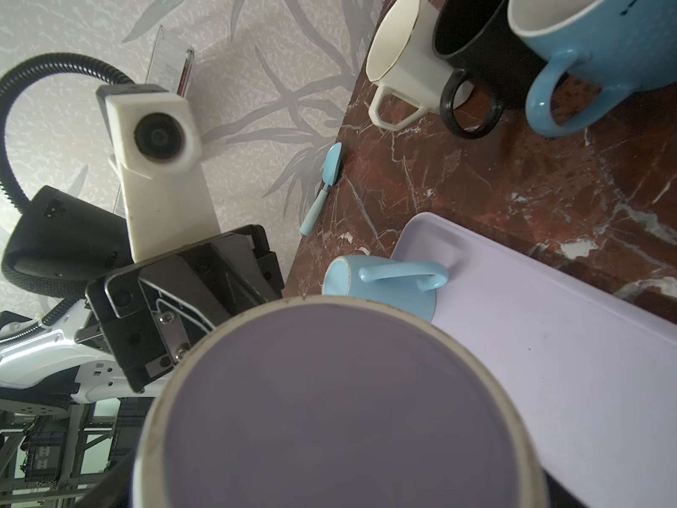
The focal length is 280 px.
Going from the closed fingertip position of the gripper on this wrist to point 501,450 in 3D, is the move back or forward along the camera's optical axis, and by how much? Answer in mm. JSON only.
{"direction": "back", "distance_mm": 29}

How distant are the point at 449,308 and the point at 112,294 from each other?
283 mm

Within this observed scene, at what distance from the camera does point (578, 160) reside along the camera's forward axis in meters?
0.23

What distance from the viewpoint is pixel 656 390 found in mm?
171

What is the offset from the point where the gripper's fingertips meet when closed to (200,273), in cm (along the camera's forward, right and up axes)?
(6.1, -7.1, 4.1)

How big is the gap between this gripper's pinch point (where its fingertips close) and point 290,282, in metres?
0.64

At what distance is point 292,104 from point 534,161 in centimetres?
55.9

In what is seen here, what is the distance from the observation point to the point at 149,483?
52 mm

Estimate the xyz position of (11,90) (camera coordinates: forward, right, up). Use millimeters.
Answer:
(162, -197, 92)

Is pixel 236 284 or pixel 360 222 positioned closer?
pixel 236 284

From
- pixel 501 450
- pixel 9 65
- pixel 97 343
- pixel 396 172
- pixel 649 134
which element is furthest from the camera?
pixel 9 65

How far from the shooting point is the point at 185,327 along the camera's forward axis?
144mm

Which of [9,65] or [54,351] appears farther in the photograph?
[9,65]

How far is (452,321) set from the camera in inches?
11.63

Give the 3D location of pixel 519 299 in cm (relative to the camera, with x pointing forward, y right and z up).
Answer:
(24.5, 14.9, -3.6)

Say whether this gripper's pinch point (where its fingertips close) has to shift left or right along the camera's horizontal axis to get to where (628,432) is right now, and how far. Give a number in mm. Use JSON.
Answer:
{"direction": "right", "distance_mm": 176}

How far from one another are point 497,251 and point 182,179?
10.24 inches

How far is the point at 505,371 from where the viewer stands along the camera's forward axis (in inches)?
9.48

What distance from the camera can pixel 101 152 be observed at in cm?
56.4

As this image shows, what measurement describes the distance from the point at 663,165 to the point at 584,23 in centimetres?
10.5

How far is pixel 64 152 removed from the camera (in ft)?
1.78

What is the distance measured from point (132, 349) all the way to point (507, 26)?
12.52 inches

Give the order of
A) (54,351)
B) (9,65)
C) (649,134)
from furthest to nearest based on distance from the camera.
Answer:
1. (9,65)
2. (54,351)
3. (649,134)

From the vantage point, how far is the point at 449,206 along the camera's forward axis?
1.107 ft

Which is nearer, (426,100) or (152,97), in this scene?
(152,97)

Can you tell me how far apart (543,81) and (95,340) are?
39.4 cm

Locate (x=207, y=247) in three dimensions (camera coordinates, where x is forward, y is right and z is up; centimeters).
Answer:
(15.7, -7.4, 0.4)
